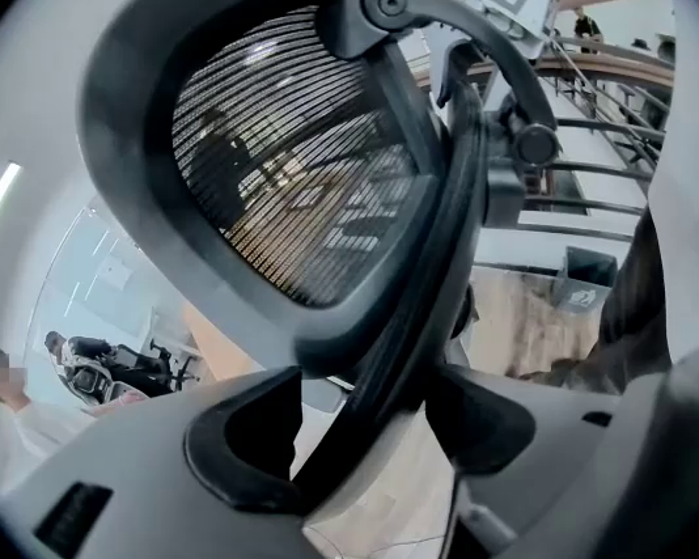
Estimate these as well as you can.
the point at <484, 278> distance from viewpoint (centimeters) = 99.2
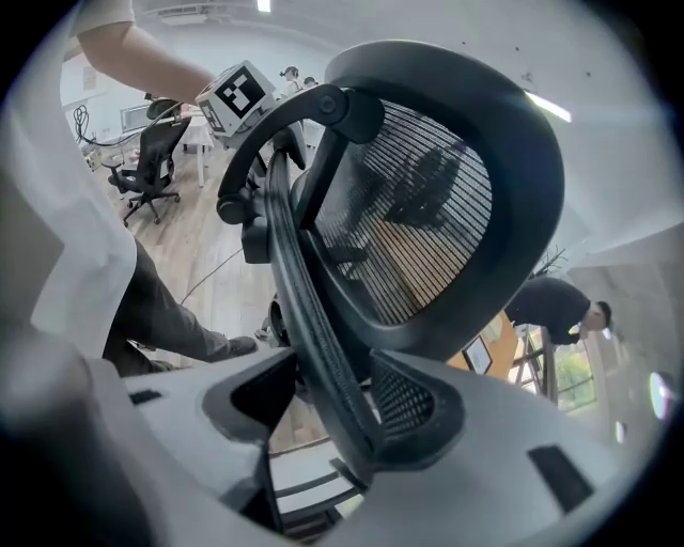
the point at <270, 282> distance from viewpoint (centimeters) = 121.4
